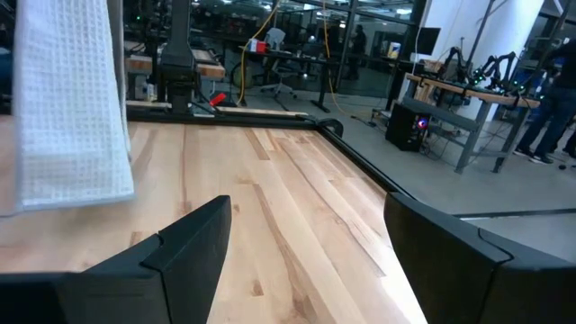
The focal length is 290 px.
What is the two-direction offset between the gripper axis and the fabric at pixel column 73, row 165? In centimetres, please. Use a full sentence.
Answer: To line the gripper up with the fabric at pixel column 73, row 165 in its own frame, it should move 23.0 centimetres to the left and 5.4 centimetres down.
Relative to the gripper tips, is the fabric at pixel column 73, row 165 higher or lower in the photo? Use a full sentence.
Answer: In the photo, the fabric at pixel column 73, row 165 appears higher than the gripper tips.
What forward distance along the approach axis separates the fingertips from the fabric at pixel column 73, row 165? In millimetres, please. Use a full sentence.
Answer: The approach depth from the fingertips to the fabric at pixel column 73, row 165 is about 183 millimetres.
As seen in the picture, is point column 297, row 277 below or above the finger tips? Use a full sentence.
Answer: Point column 297, row 277 appears below the finger tips in the picture.
